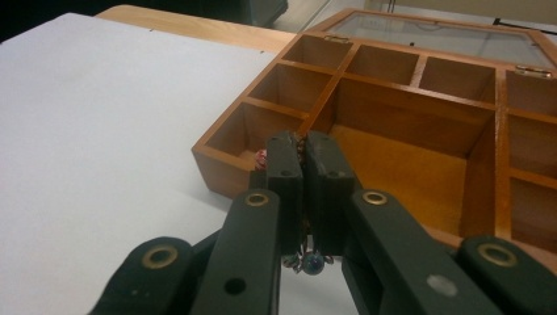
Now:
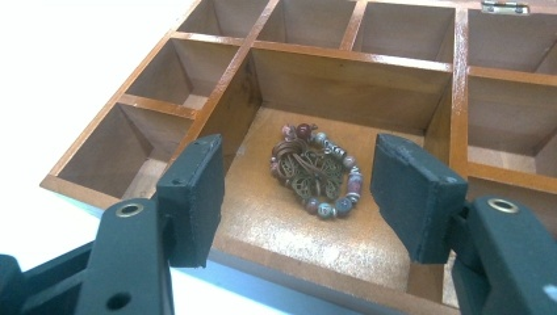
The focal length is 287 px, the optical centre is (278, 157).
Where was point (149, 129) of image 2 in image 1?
[257, 125]
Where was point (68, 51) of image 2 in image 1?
[173, 65]
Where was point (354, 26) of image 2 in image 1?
[418, 71]
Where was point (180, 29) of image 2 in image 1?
[284, 58]
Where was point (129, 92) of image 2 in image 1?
[250, 95]
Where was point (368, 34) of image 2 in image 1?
[427, 79]
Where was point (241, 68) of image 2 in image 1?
[333, 90]
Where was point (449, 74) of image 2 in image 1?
[493, 112]
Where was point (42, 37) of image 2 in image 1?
[150, 52]
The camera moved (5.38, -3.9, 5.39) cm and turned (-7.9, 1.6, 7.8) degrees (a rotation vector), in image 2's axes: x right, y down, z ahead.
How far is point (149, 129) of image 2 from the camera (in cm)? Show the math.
In image 1: (257, 125)
Lens distortion: small
Without the rotation = (257, 125) rotated by (7.9, -1.6, -7.8) degrees = (241, 88)
Parallax in x = 241 − 149 = 92 px
Pixels from centre = 241 − 278 = -37 px
Depth = (focal length × move right − pixels from centre × move ahead) ÷ parallax = (287 × 5.38 − (-37) × 5.39) ÷ 92 = (1544.06 − (-199.43)) ÷ 92 = 1743.49 ÷ 92 = 19.0 cm
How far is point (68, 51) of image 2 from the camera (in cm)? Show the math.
In image 1: (173, 65)
Lens distortion: small
Without the rotation = (173, 65) rotated by (7.9, -1.6, -7.8) degrees = (143, 35)
Parallax in x = 143 − 68 = 75 px
Pixels from centre = 143 − 278 = -135 px
Depth = (focal length × move right − pixels from centre × move ahead) ÷ parallax = (287 × 5.38 − (-135) × 5.39) ÷ 75 = (1544.06 − (-727.65)) ÷ 75 = 2271.71 ÷ 75 = 30.3 cm
